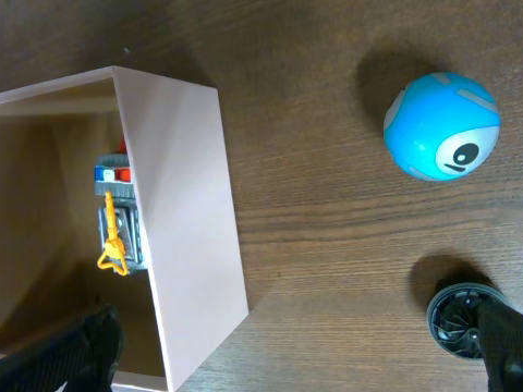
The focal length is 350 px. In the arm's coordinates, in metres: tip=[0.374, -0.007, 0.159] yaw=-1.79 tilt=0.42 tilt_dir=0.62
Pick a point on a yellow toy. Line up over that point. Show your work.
Yellow toy: at (113, 246)
Going straight down, the gripper lands at: (367, 210)
Gap right in the picture ≈ -0.152 m
Gap up in the picture ≈ -0.020 m
Picture right, in the arm's axes = (cos(yaw), sin(yaw)) = (cos(-1.79), sin(-1.79)) = (-0.217, -0.976)
Picture up, in the arm's axes = (-sin(yaw), cos(yaw)) = (0.976, -0.217)
Move = gap right · picture right + gap up · picture up = -0.152 · (-0.217, -0.976) + (-0.020) · (0.976, -0.217) = (0.013, 0.153) m
Target = tip + move = (0.374, -0.007) + (0.013, 0.153) = (0.387, 0.146) m
Distance to move = √(0.013² + 0.153²) = 0.154 m
Lined up before moving (within 0.02 m)? 0.154 ≥ 0.02, so no
